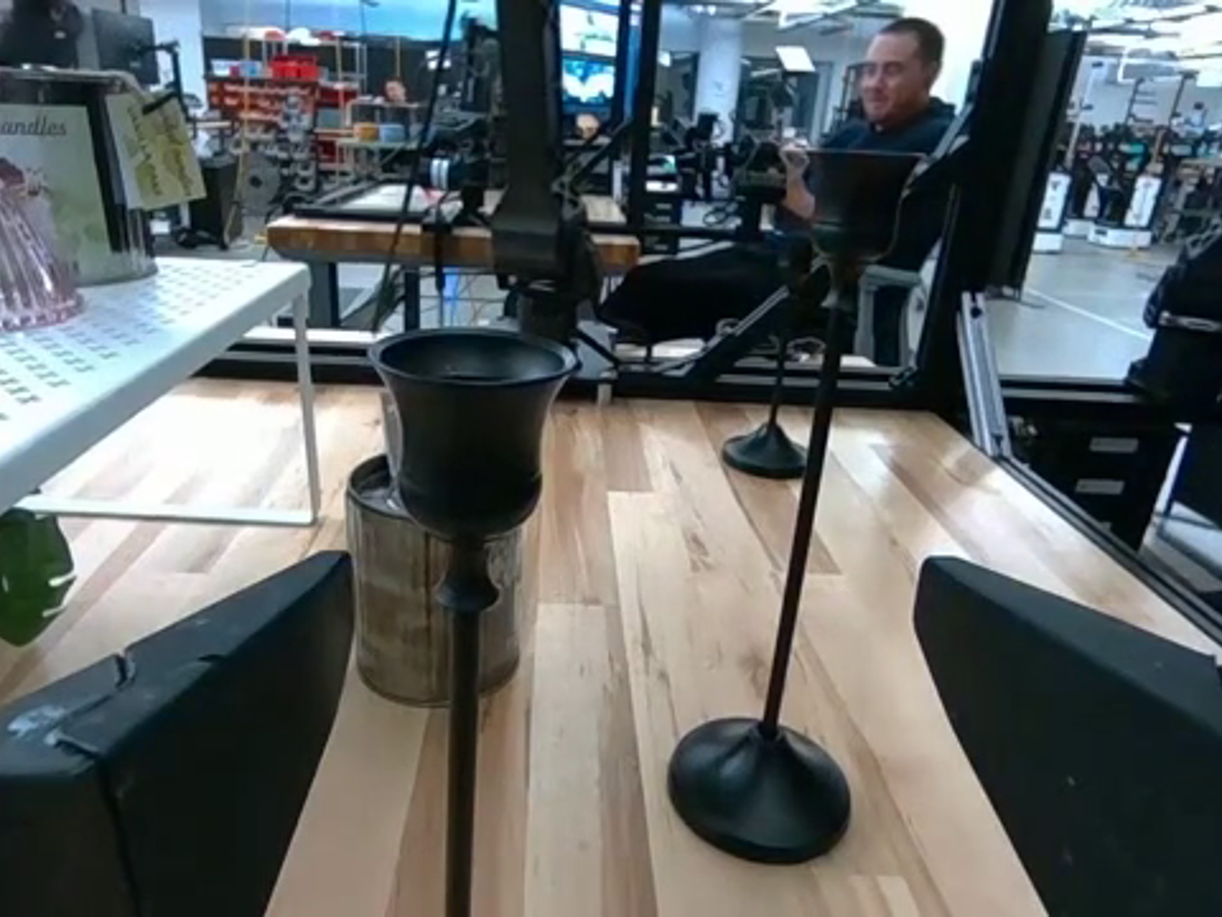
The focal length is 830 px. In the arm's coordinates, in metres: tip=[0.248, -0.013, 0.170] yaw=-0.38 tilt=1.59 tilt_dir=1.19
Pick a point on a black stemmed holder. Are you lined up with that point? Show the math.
Black stemmed holder: pixel (757, 785)
Where the gripper would land if lowered straight down: below the picture
Offset right in the picture: about 0.067 m
Offset up in the picture: about 0.152 m
Picture right, in the arm's axes = (cos(yaw), sin(yaw)) = (cos(-0.38), sin(-0.38)) = (0.929, -0.371)
Picture up, in the arm's axes = (-sin(yaw), cos(yaw)) = (0.371, 0.929)
Move = offset right * picture right + offset up * picture up = 0.067 * (0.929, -0.371) + 0.152 * (0.371, 0.929) = (0.119, 0.116) m
Target = tip + move = (0.248, -0.013) + (0.119, 0.116) = (0.367, 0.103) m
Distance to move = sqrt(0.119^2 + 0.116^2) = 0.166 m
Lined up (within 0.02 m)? 0.166 >= 0.02, so no
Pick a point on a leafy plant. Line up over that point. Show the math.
Leafy plant: pixel (6, 574)
Where the gripper would land if lowered straight down: below the picture
Offset right in the picture: about -0.223 m
Offset up in the picture: about 0.187 m
Picture right, in the arm's axes = (cos(yaw), sin(yaw)) = (cos(-0.38), sin(-0.38)) = (0.929, -0.371)
Picture up, in the arm's axes = (-sin(yaw), cos(yaw)) = (0.371, 0.929)
Move = offset right * picture right + offset up * picture up = -0.223 * (0.929, -0.371) + 0.187 * (0.371, 0.929) = (-0.138, 0.256) m
Target = tip + move = (0.248, -0.013) + (-0.138, 0.256) = (0.110, 0.243) m
Distance to move = sqrt((-0.138)^2 + 0.256^2) = 0.291 m
Lined up before moving (within 0.02 m)? 0.291 >= 0.02, so no
